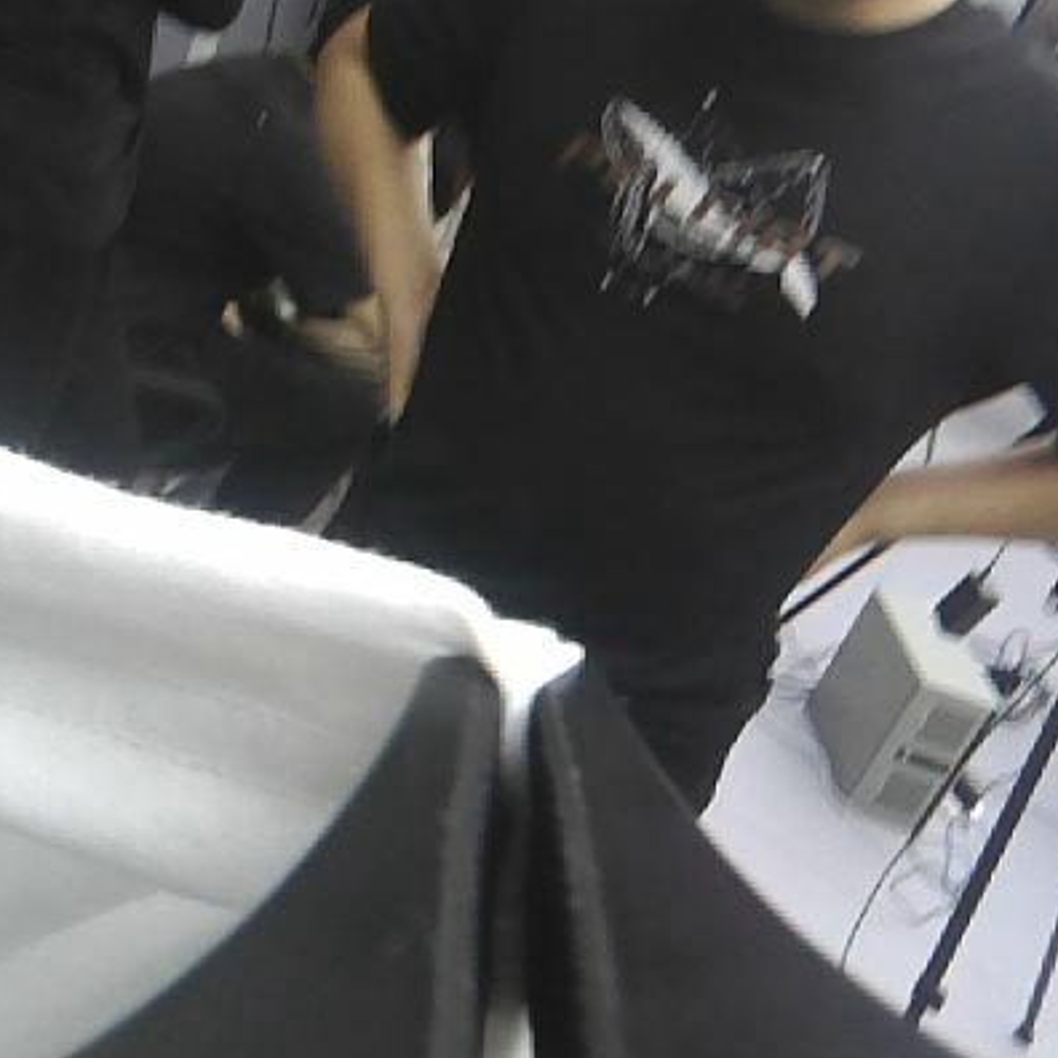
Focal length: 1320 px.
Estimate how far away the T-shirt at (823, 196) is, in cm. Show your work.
True size: about 45.5 cm
Edges: (412, 397), (1055, 83)
Size in pixels = sqrt((1055 - 412)^2 + (397 - 83)^2) = 716 px
Distance from the camera = focal length * true size / size in pixels = 1320 * 45.5 / 716 = 83.9 cm
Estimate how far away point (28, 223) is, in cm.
107.0
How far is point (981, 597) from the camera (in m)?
1.849
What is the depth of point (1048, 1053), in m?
2.156
